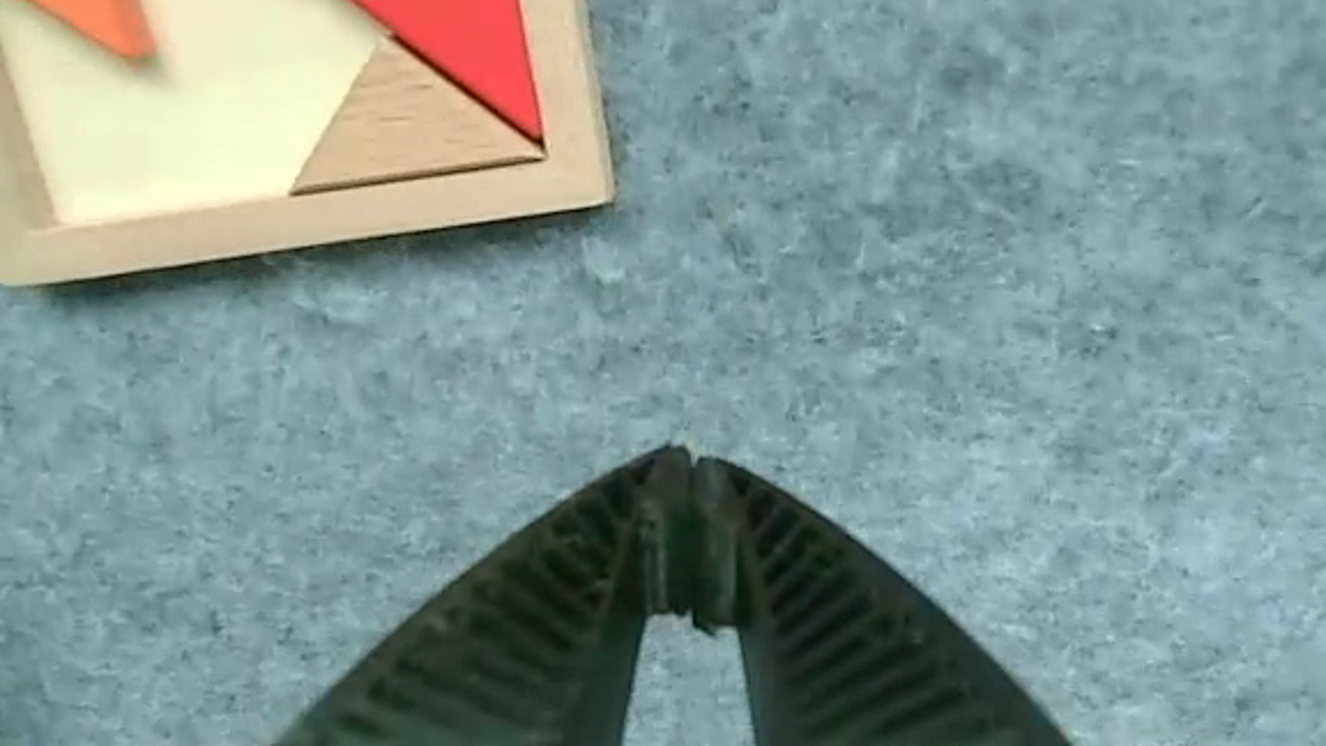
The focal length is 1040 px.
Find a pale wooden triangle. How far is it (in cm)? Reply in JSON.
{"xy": [406, 123], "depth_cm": 18.1}
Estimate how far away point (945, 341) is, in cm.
19.3
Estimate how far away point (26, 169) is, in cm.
19.7
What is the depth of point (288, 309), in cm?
20.3
